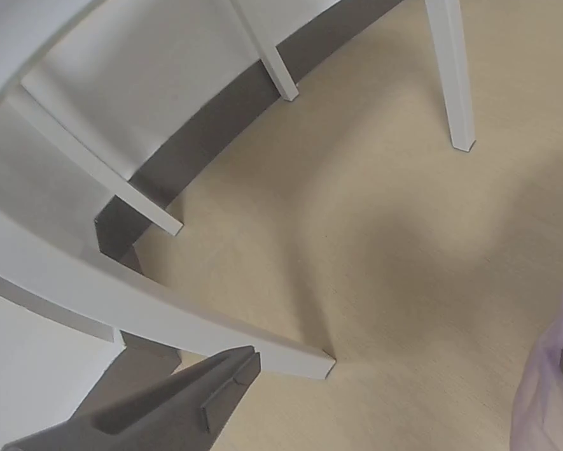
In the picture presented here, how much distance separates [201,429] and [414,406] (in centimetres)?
28.1

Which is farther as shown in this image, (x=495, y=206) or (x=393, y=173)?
(x=393, y=173)

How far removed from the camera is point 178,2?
0.476 meters

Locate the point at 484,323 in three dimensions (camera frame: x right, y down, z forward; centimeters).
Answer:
(19.5, 10.6, 28.2)

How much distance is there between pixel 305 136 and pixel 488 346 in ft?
1.401

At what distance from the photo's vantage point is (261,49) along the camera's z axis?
1.779ft

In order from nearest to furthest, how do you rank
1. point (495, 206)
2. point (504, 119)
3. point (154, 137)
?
point (495, 206) < point (504, 119) < point (154, 137)

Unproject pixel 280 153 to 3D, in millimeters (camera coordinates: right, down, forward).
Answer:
(-4, -120, 564)

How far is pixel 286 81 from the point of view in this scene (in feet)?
1.968

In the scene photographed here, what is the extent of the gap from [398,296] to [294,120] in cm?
38.2

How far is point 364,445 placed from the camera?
295 mm

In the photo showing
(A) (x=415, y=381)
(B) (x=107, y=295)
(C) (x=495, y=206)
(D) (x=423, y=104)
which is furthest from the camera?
(D) (x=423, y=104)

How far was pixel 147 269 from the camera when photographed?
23.49 inches

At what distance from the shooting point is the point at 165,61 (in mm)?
522

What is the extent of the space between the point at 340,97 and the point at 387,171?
0.212 metres

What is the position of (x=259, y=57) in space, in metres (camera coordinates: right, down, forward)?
(-0.056, -0.308, 0.588)

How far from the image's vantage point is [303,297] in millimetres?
411

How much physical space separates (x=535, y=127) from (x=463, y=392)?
0.353 m

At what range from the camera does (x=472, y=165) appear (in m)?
0.367

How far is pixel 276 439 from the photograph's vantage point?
1.134ft

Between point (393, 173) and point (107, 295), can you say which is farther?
point (393, 173)

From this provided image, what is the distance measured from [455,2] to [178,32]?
0.443m

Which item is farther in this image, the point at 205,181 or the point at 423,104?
the point at 205,181
